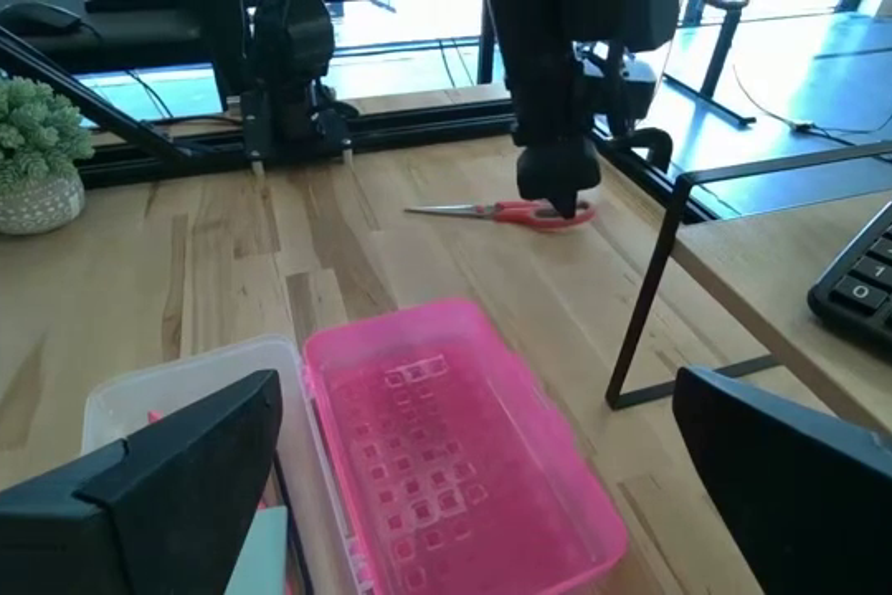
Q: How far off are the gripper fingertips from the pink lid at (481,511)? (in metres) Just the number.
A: 0.23
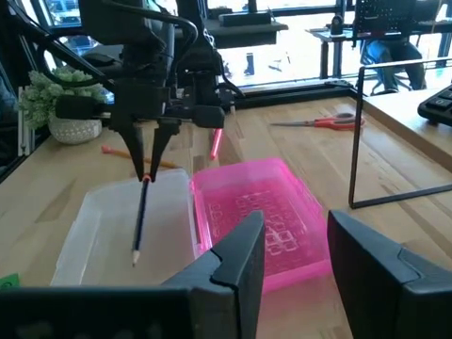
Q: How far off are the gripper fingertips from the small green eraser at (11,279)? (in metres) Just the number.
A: 0.37
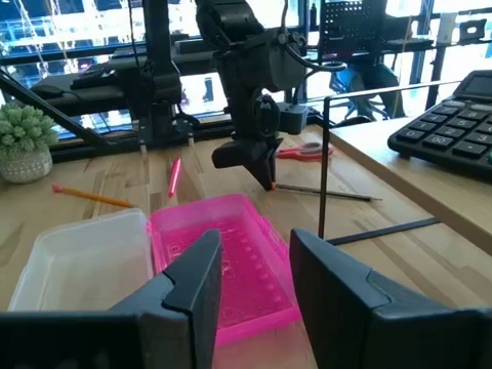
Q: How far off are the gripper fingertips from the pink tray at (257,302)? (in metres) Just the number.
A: 0.24
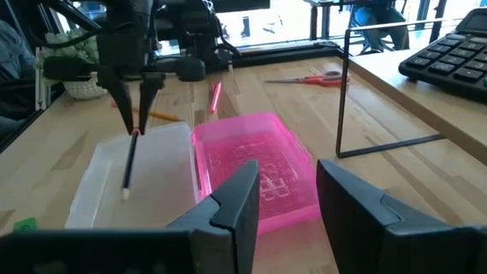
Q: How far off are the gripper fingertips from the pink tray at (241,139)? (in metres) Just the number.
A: 0.34
